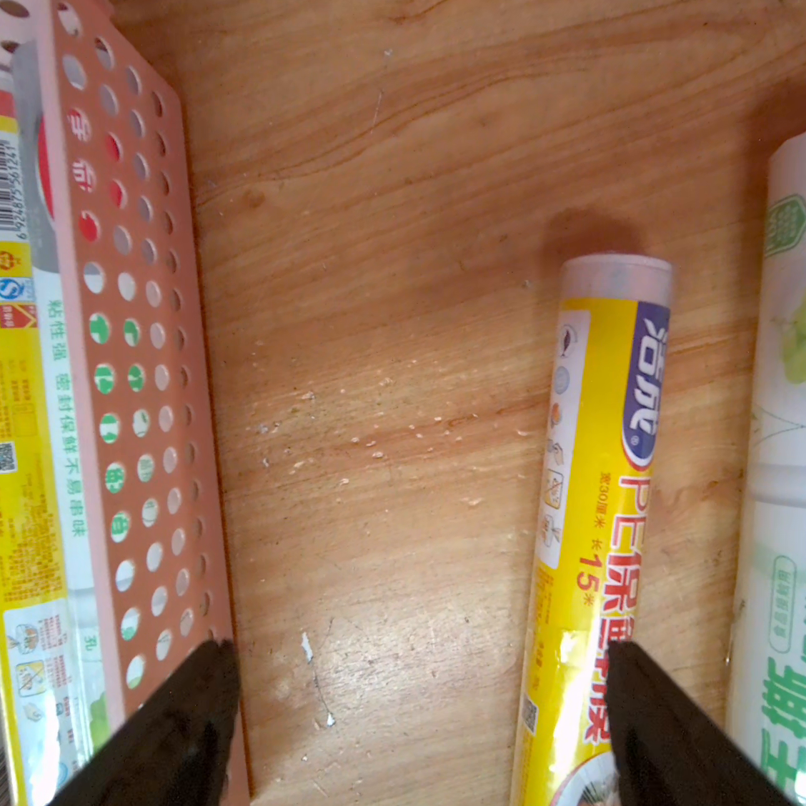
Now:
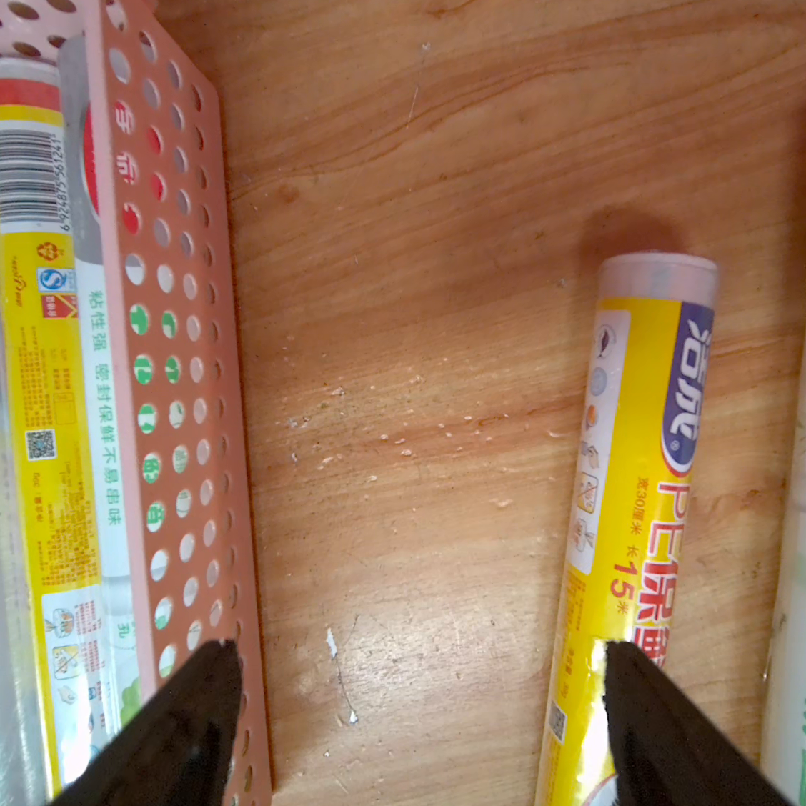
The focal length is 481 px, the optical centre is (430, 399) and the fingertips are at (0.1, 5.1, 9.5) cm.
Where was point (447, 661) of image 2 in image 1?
[422, 659]
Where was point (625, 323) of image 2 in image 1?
[585, 322]
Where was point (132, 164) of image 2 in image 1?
[89, 171]
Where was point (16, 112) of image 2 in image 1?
out of view
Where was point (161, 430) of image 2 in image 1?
[124, 439]
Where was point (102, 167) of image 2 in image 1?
[57, 175]
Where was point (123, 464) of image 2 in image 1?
[85, 474]
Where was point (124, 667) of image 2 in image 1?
[92, 680]
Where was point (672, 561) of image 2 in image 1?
[635, 553]
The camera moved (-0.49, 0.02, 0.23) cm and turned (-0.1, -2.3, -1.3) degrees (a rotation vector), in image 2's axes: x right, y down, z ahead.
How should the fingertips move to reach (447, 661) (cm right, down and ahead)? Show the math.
Match in image 1: (422, 659)
Lens distortion: small, but non-square pixels can throw off triangulation
Depth by eye: about 21.6 cm
Right of the camera: about 0.8 cm
Down from the camera: about 11.0 cm
Offset = (right, down, depth) - fingertips = (0.8, 11.0, 21.6) - (0.1, 5.1, 9.5) = (0.7, 5.9, 12.1) cm
Is that point where the fingertips would close? no
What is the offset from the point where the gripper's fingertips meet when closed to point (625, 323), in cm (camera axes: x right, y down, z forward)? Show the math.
Match in image 1: (585, 322)
Lens distortion: small
Without the rotation = (585, 322) rotated by (0.1, 2.3, 1.3) degrees = (608, 324)
Disparity in x = 608 - 625 = -17 px
Pixels from centre = 608 - 430 = 178 px
Depth = (focal length * move right - pixels from centre * move ahead) / disparity = (481 * (-0.49) - 178 * 0.23) / (-17) = (-235.69 - 40.94) / (-17) = -276.63 / (-17) = 16.3 cm
Right of the camera: about 6.6 cm
Down from the camera: about -2.4 cm
Offset = (right, down, depth) - fingertips = (6.6, -2.4, 16.3) - (0.1, 5.1, 9.5) = (6.5, -7.5, 6.8) cm
Is that point where the fingertips would close? no
